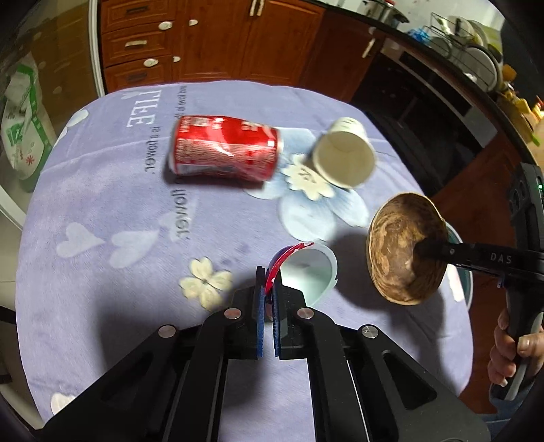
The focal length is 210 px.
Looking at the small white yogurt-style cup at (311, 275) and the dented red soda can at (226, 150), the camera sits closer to the small white yogurt-style cup.
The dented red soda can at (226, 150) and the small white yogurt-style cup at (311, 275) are 4.6 inches apart.
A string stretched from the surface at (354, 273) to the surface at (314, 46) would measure 53.6 inches.
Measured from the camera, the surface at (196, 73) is 37.4 inches away.
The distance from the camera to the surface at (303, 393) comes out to 4.9 inches.
